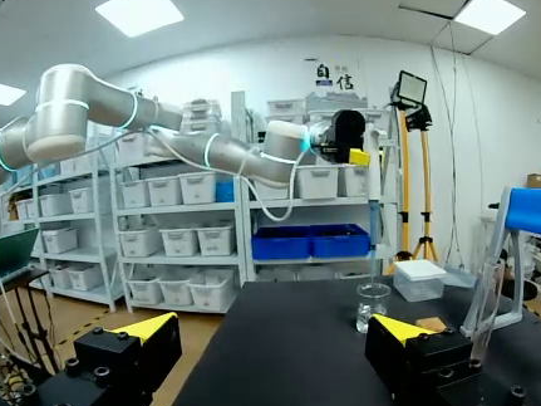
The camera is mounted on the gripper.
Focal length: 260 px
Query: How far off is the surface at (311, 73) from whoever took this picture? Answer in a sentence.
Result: The camera is 2.35 m from the surface at (311, 73).
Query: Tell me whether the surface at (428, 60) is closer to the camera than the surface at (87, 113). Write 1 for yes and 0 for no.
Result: 0
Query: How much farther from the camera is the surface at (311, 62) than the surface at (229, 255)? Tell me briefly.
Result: Looks like 0.35 m.
